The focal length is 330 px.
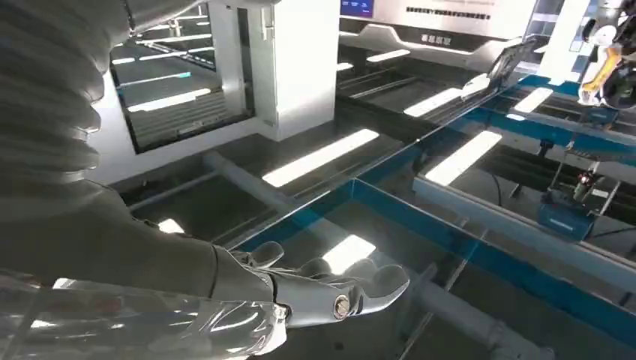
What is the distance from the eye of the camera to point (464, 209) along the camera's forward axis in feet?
7.553

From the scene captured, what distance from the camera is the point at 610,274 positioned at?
1.886 m

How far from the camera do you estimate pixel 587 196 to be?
1.743 meters

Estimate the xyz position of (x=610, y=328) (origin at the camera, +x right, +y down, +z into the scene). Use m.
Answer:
(1.506, 0.747, 1.657)

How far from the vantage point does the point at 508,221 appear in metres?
2.149

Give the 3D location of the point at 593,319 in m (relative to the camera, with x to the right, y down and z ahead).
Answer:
(1.450, 0.717, 1.693)

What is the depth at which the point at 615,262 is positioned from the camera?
1867 millimetres

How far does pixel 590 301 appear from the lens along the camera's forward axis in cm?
167.6

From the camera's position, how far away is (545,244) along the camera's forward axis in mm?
2050

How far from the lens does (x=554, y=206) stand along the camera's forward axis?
1828mm

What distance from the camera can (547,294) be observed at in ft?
5.911
